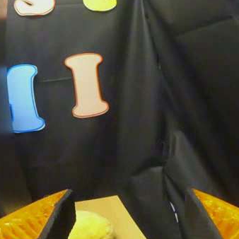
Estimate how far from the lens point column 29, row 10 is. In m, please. 0.818 m.
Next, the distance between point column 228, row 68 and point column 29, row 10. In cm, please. 82.9 cm.
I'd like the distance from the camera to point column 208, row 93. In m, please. 0.659 m.
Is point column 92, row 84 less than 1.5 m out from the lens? Yes.
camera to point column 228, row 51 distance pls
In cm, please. 52.3 cm.
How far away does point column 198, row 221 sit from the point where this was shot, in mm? 111 mm.
